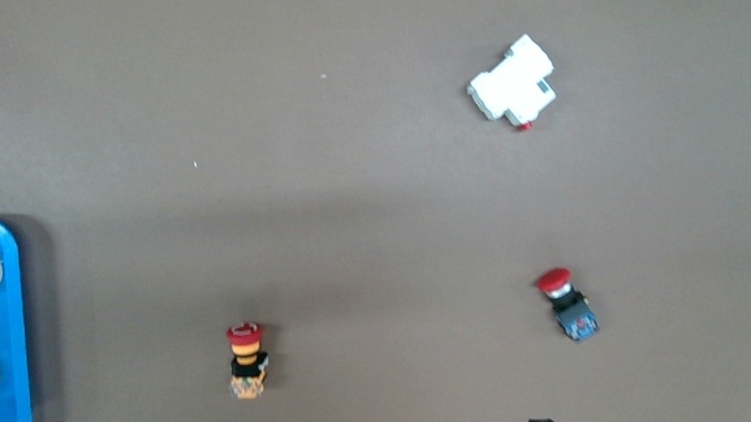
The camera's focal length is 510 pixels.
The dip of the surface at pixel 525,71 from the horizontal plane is 1°.
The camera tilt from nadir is 6°.
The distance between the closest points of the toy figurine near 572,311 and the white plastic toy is 15.7 cm.
